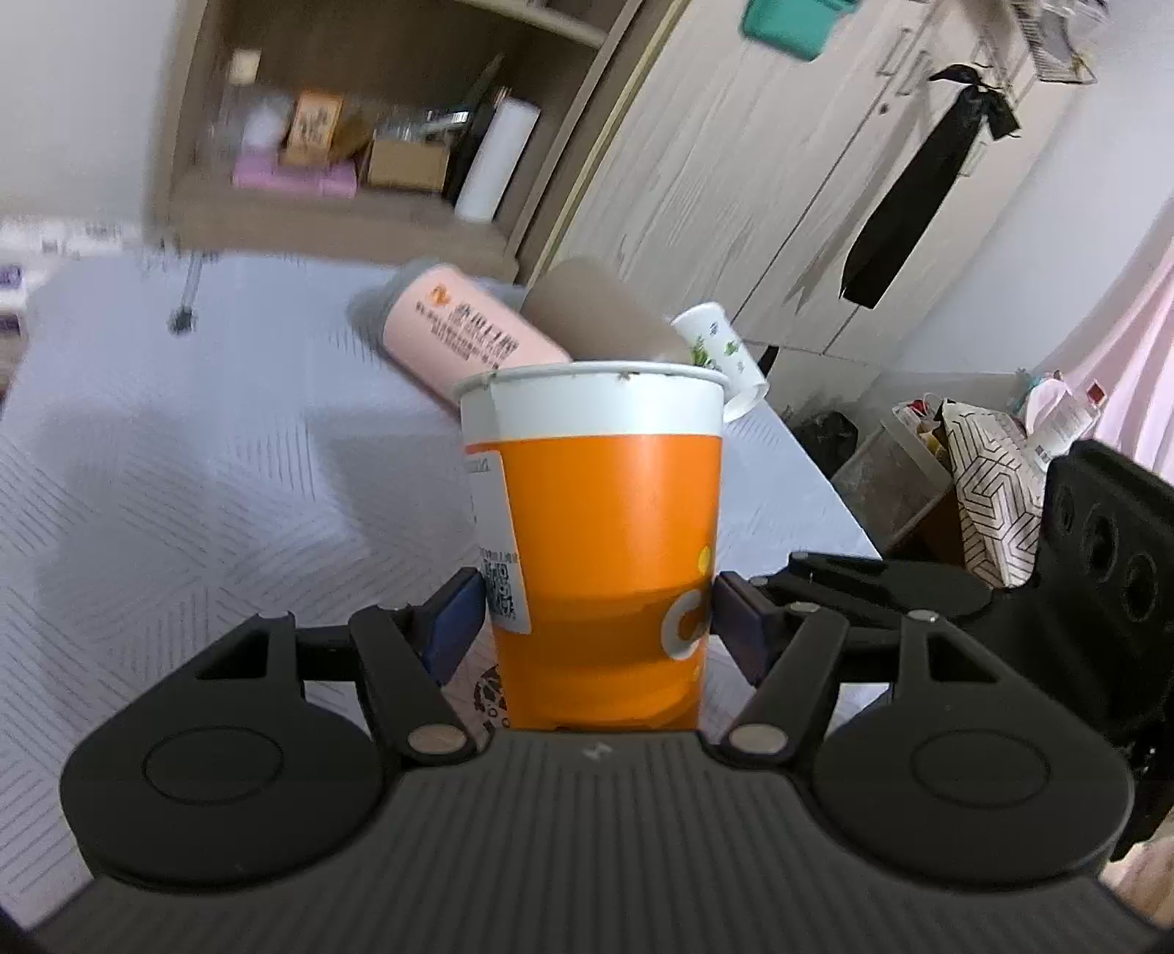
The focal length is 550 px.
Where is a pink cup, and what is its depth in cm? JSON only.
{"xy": [463, 335], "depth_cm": 27.9}
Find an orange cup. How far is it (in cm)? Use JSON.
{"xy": [602, 529], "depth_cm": 11.5}
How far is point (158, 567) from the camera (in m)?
0.164
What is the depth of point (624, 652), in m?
0.121
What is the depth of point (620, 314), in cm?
34.2
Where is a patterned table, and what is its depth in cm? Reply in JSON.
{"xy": [184, 478], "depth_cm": 19.6}
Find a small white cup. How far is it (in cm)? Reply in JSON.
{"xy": [723, 353], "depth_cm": 42.4}
